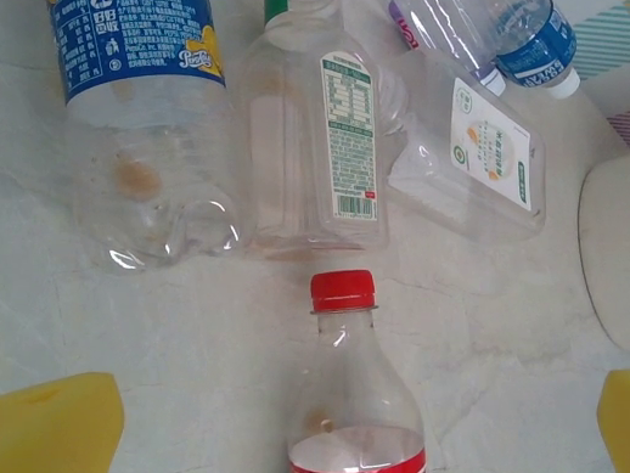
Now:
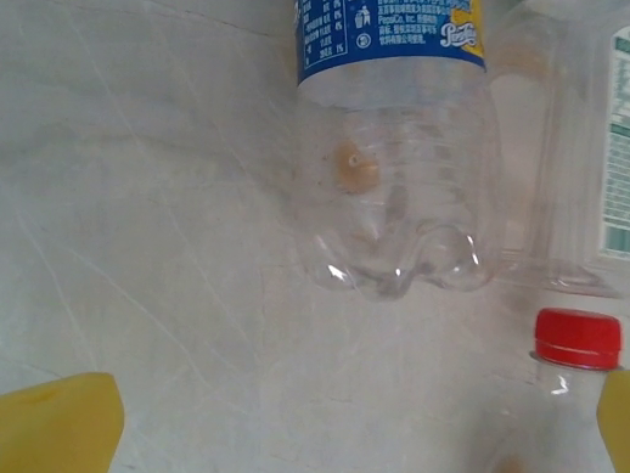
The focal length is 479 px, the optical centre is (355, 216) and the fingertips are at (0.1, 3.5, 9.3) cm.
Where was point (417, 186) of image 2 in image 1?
[174, 174]
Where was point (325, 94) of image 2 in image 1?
[88, 109]
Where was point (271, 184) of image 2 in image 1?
[53, 199]
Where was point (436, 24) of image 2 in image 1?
[173, 51]
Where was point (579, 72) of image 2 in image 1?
[301, 86]
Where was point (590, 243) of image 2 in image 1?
[327, 209]
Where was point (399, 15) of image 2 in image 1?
[142, 44]
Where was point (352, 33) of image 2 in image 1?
[104, 59]
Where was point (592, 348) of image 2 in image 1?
[353, 292]
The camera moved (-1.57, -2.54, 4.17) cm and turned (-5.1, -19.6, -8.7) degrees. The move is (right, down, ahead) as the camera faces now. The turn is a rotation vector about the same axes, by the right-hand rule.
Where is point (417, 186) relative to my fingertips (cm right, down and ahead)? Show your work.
Match in image 1: (174, 174)
Lens distortion: small
Corrected for the turn = (174, 174) rotated by (5.1, 19.6, 8.7) degrees = (355, 121)
Shift in y = 121 - 186 = -65 px
Pixels from centre = 121 - 216 = -95 px
Depth = (focal length × move down - pixels from centre × move ahead) / shift = (479 × (-2.54) - (-95) × 4.17) / (-65) = (-1216.66 - (-396.15)) / (-65) = -820.51 / (-65) = 12.6 cm
Right of the camera = (x - centre x) × depth / focal length = (417 - 355) × 12.6 / 479 = 1.6 cm
Down from the camera = (y - centre y) × depth / focal length = (186 - 216) × 12.6 / 479 = -0.8 cm
Offset = (right, down, depth) - fingertips = (1.6, -0.8, 12.6) - (0.1, 3.5, 9.3) = (1.5, -4.3, 3.3) cm
Would closing now pinch that exact spot? no
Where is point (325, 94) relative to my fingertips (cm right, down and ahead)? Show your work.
Match in image 1: (88, 109)
Lens distortion: small
Corrected for the turn = (88, 109) rotated by (5.1, 19.6, 8.7) degrees = (290, 53)
Shift in y = 53 - 94 = -41 px
Pixels from centre = 53 - 216 = -163 px
Depth = (focal length × move down - pixels from centre × move ahead) / shift = (479 × (-2.54) - (-163) × 4.17) / (-41) = (-1216.66 - (-679.71)) / (-41) = -536.95 / (-41) = 13.1 cm
Right of the camera = (x - centre x) × depth / focal length = (325 - 355) × 13.1 / 479 = -0.8 cm
Down from the camera = (y - centre y) × depth / focal length = (94 - 216) × 13.1 / 479 = -3.3 cm
Offset = (right, down, depth) - fingertips = (-0.8, -3.3, 13.1) - (0.1, 3.5, 9.3) = (-0.9, -6.8, 3.8) cm
Would closing now pinch that exact spot? no
